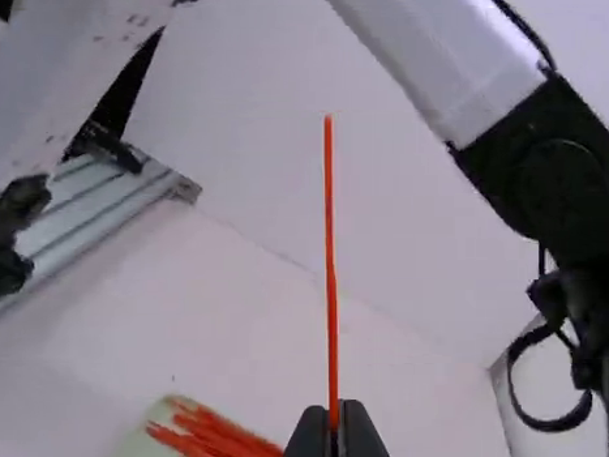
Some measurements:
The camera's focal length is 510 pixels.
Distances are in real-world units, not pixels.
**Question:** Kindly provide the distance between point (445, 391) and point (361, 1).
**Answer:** 705 millimeters.

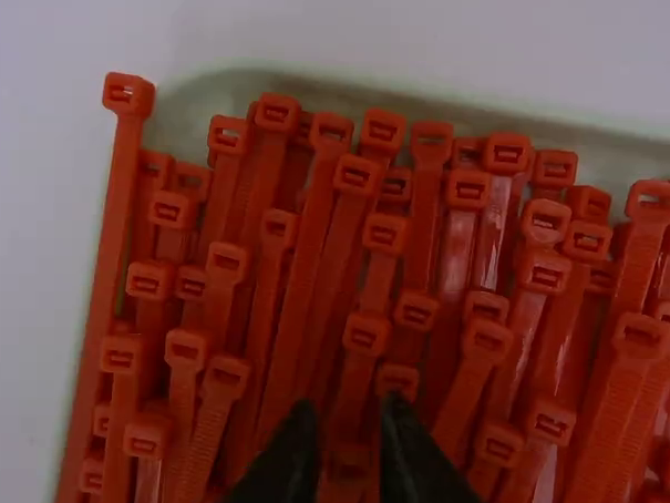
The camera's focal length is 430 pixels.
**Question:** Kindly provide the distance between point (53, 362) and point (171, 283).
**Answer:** 44 millimeters.

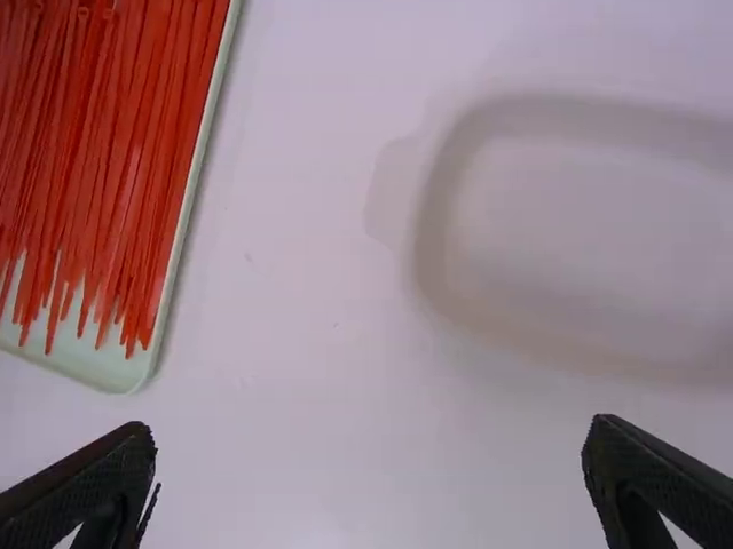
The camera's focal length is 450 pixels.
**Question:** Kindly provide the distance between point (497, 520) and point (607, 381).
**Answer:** 104 millimeters.

